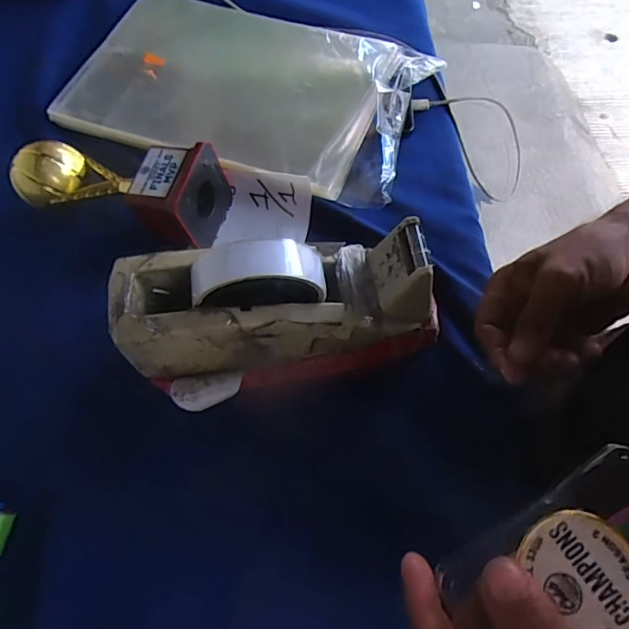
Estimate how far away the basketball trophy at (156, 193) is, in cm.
41.8
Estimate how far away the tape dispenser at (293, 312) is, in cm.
33.1
